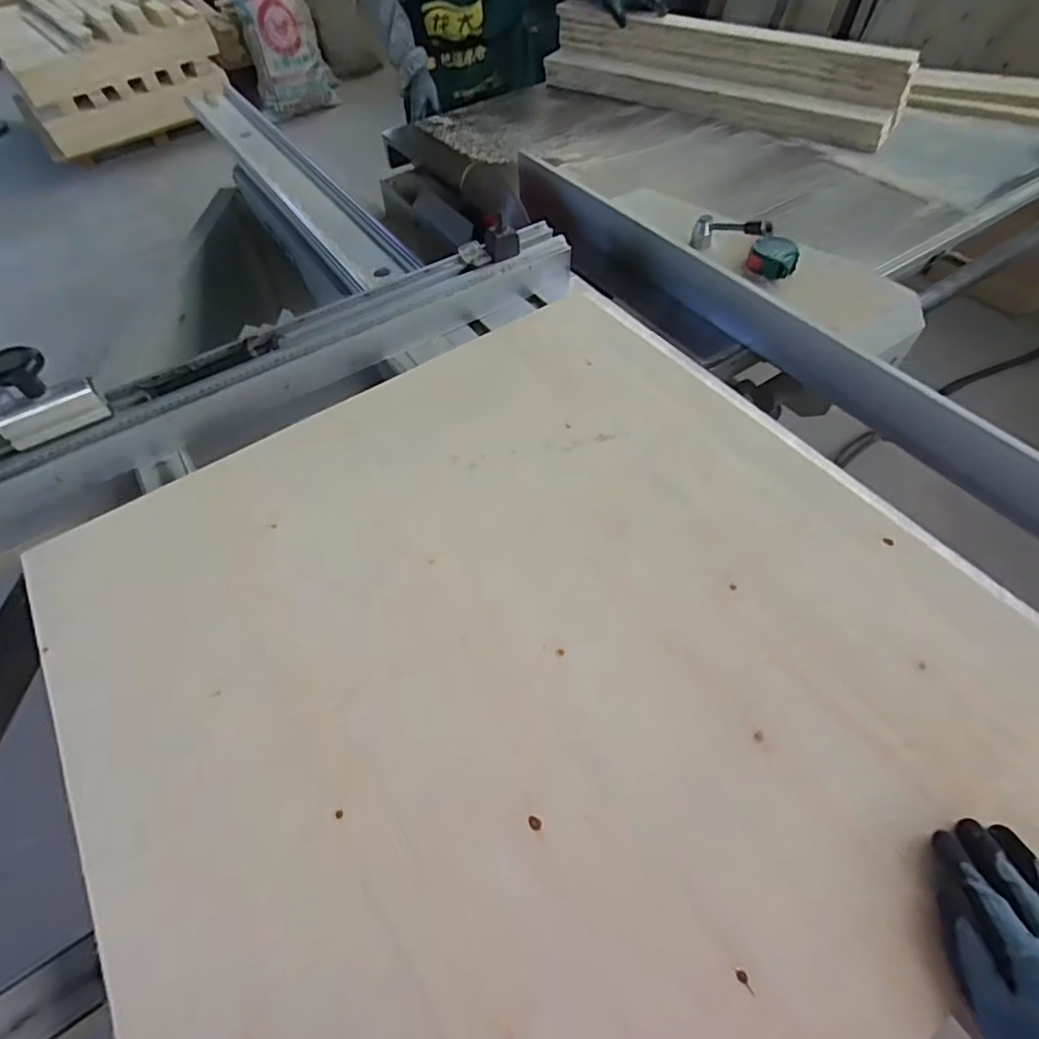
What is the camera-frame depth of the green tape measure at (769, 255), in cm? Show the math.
Opposite edges: (750, 249), (796, 266)
Real size parallel to the image plane ~ 7.1 cm
Size in the image = sqrt((796 - 750)**2 + (266 - 249)**2) = 49 px
Focal length ~ 560 px
Distance = focal length * real size / size in the image = 560 * 7.1 / 49 = 81.1 cm
